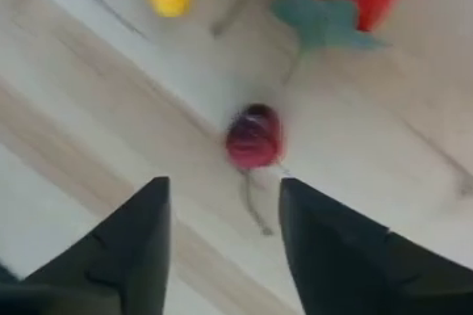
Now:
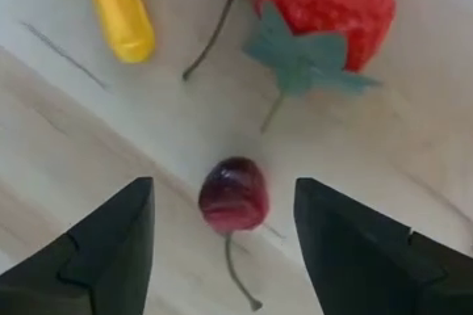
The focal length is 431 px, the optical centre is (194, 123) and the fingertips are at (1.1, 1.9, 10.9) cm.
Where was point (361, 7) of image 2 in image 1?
out of view
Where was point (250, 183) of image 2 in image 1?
[269, 127]
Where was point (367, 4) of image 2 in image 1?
out of view
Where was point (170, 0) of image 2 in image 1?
out of view
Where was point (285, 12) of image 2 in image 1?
out of view
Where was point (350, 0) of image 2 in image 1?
out of view
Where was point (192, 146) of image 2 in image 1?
[217, 91]
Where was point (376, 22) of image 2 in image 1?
out of view
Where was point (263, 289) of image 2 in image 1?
[274, 217]
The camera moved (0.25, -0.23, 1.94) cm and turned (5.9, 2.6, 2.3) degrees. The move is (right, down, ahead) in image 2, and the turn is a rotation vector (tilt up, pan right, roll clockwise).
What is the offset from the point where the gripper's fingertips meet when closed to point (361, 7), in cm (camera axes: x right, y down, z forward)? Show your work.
In image 1: out of view, so can't triangulate
Depth ≈ 9.1 cm
Right of the camera = (x − centre x) × depth / focal length = (361 − 194) × 9.1 / 431 = 3.5 cm
Down from the camera = (y − centre y) × depth / focal length = (7 − 123) × 9.1 / 431 = -2.4 cm
From the fingertips = (right, down, depth) − fingertips = (3.5, -2.4, 9.1) − (1.1, 1.9, 10.9) = (2.4, -4.3, -1.8) cm
Between the fingers? no
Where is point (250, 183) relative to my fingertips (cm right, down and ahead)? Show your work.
In image 1: (269, 127)
Lens distortion: small
Without the rotation = (269, 127) rotated by (-5.9, -2.6, -2.3) degrees = (250, 169)
Parallax in y = 169 − 183 = -14 px
Pixels from centre = 169 − 123 = 46 px
Depth = (focal length × move down − pixels from centre × move ahead) / parallax = (431 × (-0.23) − 46 × 1.94) / (-14) = (-99.13 − 89.24) / (-14) = -188.37 / (-14) = 13.5 cm
Right of the camera = (x − centre x) × depth / focal length = (250 − 194) × 13.5 / 431 = 1.8 cm
Down from the camera = (y − centre y) × depth / focal length = (183 − 123) × 13.5 / 431 = 1.9 cm
From the fingertips = (right, down, depth) − fingertips = (1.8, 1.9, 13.5) − (1.1, 1.9, 10.9) = (0.7, 0.0, 2.6) cm
Between the fingers? no
